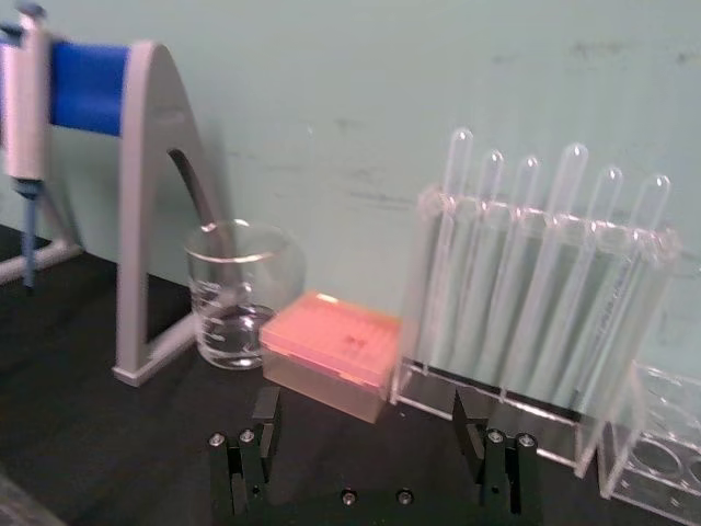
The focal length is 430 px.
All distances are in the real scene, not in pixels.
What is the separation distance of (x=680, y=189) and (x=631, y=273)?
6.3cm

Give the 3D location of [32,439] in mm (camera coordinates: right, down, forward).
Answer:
(-236, 132, 320)

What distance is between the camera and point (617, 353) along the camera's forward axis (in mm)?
313

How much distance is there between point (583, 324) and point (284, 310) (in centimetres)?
25.3

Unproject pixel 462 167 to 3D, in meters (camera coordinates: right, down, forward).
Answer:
(0.089, -0.075, 0.336)

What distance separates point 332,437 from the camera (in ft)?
1.11

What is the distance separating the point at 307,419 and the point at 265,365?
0.06 metres

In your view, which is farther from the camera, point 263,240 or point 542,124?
point 263,240

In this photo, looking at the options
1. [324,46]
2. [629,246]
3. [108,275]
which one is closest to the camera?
[629,246]

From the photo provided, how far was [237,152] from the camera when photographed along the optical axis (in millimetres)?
430

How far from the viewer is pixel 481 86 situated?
31.1 centimetres

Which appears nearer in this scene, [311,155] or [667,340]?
[667,340]

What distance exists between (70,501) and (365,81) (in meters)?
0.37

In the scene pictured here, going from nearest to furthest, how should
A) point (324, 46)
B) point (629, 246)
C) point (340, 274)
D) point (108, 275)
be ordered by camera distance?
point (629, 246) → point (324, 46) → point (340, 274) → point (108, 275)

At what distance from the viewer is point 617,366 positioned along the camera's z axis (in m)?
0.31

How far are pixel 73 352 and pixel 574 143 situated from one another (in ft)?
1.53

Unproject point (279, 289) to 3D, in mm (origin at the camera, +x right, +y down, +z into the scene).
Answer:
(-62, 24, 394)

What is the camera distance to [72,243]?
594mm

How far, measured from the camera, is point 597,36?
0.27m

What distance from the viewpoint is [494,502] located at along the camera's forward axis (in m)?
0.12

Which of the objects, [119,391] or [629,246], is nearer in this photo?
[629,246]

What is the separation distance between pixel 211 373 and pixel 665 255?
1.180 feet

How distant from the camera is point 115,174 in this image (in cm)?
52.1
